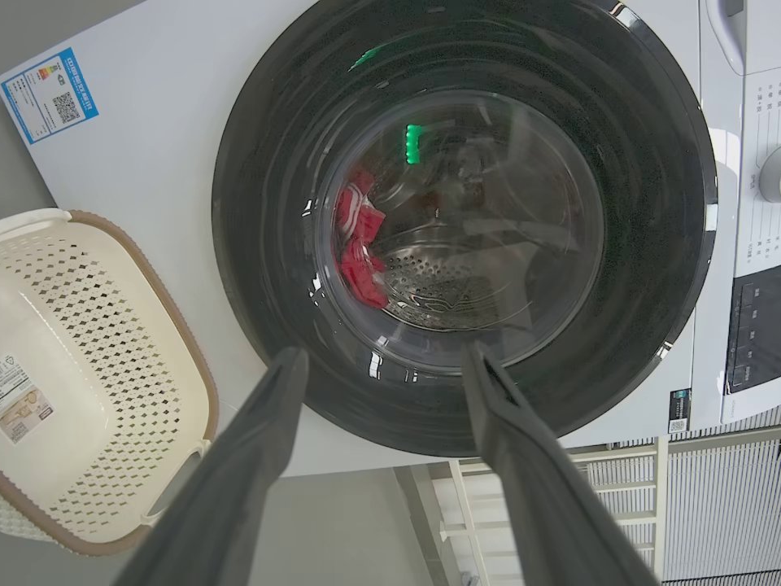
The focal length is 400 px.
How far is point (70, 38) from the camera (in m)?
0.377
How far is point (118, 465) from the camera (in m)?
0.427
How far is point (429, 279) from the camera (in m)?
0.492
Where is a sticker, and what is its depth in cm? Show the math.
Position in the image: (46, 92)
Edges: (35, 65), (63, 128)
Size in pixels = sqrt((63 - 35)**2 + (128 - 65)**2) = 69 px
Actual size ~ 6.8 cm
Depth = focal length * actual size / size in pixels = 400 * 6.8 / 69 = 39.4 cm
